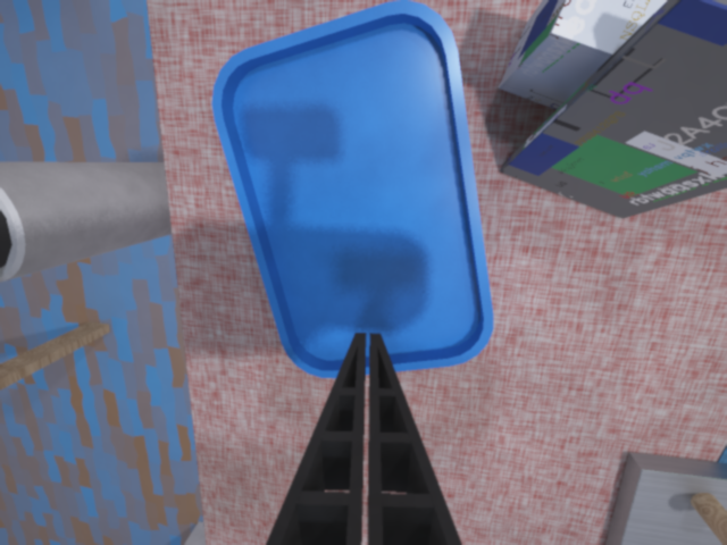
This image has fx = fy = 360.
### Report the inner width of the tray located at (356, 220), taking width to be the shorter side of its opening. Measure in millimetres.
130 mm

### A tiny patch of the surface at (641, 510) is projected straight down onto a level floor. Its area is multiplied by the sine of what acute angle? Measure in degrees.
90°

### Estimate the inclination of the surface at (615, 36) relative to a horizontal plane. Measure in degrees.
0°

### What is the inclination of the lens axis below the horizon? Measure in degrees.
71°

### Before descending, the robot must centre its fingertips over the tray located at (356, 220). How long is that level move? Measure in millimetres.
33 mm

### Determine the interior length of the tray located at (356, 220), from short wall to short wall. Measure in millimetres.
197 mm

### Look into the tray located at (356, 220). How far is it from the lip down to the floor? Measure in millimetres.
14 mm

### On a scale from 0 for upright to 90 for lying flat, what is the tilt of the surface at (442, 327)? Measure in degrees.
90°

